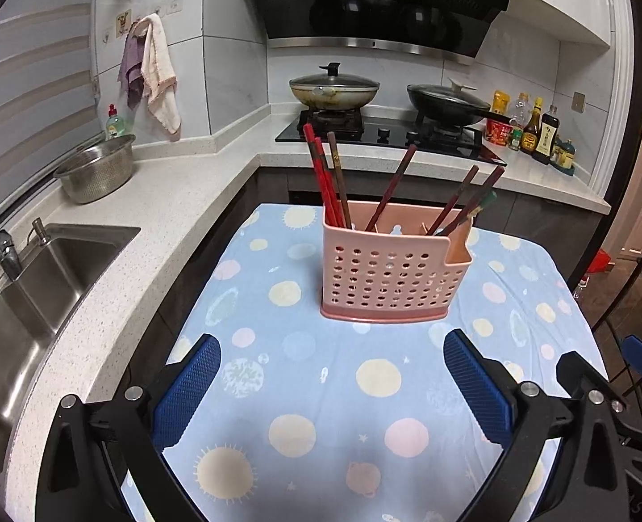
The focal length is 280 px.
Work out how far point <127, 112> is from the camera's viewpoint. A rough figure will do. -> Roughly 61 cm.
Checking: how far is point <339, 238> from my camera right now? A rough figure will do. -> Roughly 28 cm.
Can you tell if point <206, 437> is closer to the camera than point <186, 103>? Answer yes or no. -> Yes.
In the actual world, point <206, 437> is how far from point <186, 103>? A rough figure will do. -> Roughly 78 cm.
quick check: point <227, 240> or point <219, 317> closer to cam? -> Point <219, 317>.
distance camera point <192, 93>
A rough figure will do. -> Roughly 60 cm.
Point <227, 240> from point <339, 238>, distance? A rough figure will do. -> Roughly 37 cm.
